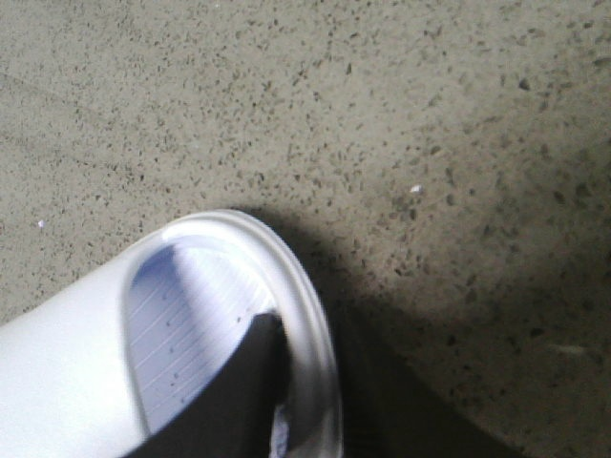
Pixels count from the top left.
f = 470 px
(1) Could you check if pixel <249, 46> is closer to the camera than 10cm? True or false?
Solution: False.
(2) Could you check if pixel <538, 192> is closer to the camera than 5cm? True or false?
Solution: False.
(3) Could you check if pixel <450, 61> is closer to the camera than 20cm? True or false?
Solution: True.
(4) Could you check if pixel <366, 301> is closer to the camera than 6cm? True or false?
Solution: False.
